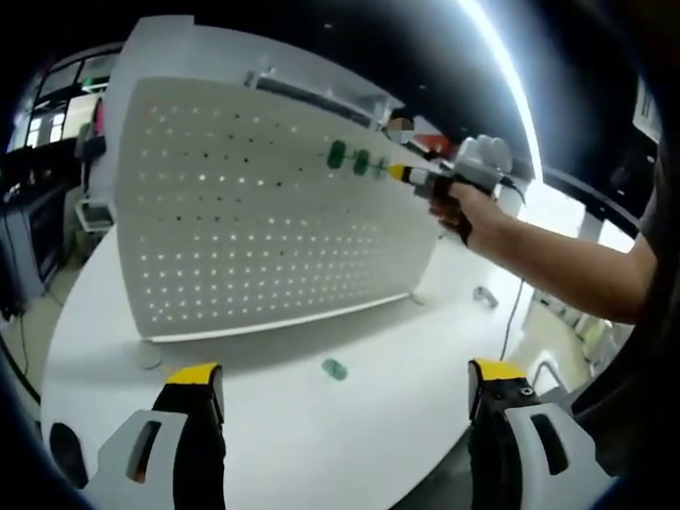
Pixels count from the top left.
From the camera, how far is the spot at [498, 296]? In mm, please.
910 mm
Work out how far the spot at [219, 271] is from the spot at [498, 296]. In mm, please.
1143 mm
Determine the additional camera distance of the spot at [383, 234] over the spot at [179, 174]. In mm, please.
266 mm
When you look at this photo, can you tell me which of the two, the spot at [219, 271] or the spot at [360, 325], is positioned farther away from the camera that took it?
The spot at [360, 325]
